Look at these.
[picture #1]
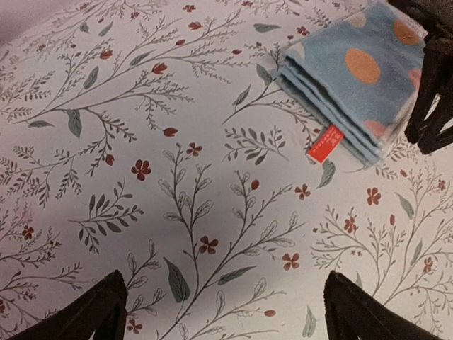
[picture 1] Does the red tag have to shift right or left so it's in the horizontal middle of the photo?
Left.
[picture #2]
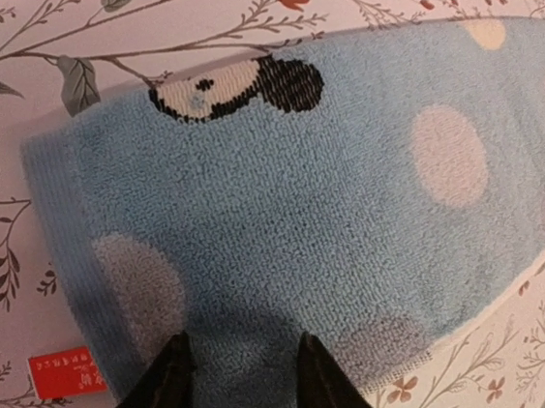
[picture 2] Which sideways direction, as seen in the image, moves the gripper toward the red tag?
Left.
